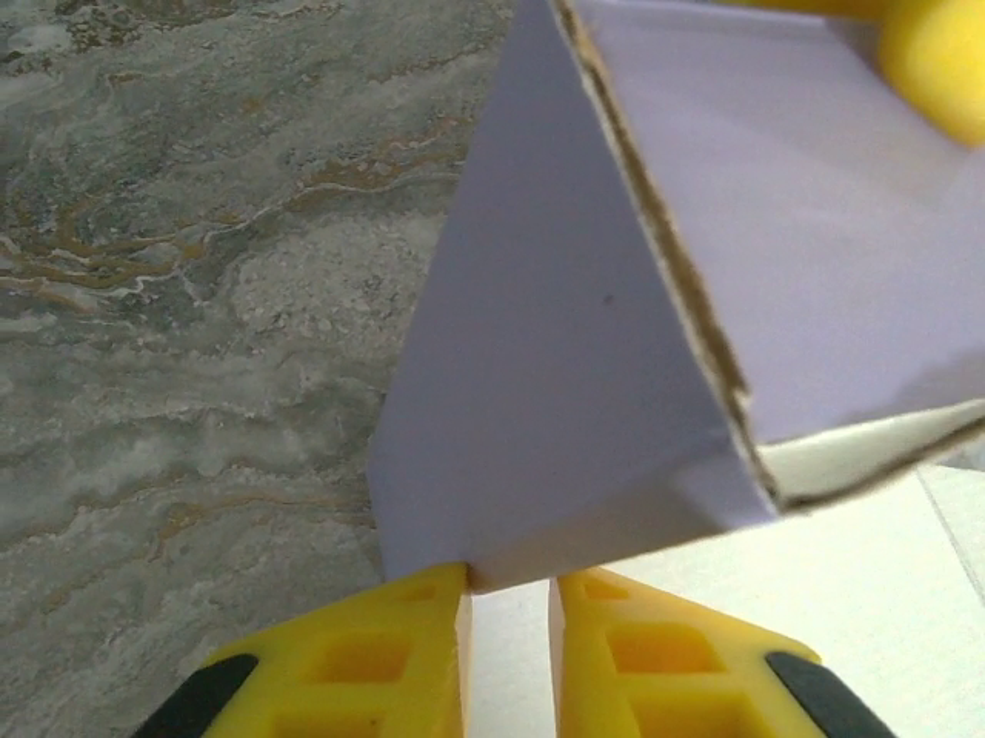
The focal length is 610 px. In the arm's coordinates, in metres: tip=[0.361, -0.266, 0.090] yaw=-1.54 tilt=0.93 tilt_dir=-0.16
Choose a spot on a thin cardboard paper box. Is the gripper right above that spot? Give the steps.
Thin cardboard paper box: pixel (699, 319)
Going straight down, the gripper lands at: (508, 596)
Error right in the picture ≈ -0.003 m
Error up in the picture ≈ 0.012 m
Picture right, in the arm's axes = (cos(yaw), sin(yaw)) = (cos(-1.54), sin(-1.54)) = (0.031, -1.000)
Picture up, in the arm's axes = (-sin(yaw), cos(yaw)) = (1.000, 0.031)
Move = error right * picture right + error up * picture up = -0.003 * (0.031, -1.000) + 0.012 * (1.000, 0.031) = (0.012, 0.003) m
Goal = tip + move = (0.361, -0.266) + (0.012, 0.003) = (0.373, -0.263) m
Distance to move = sqrt(0.012^2 + 0.003^2) = 0.012 m
Lined up (within 0.02 m)? 0.012 < 0.02, so yes
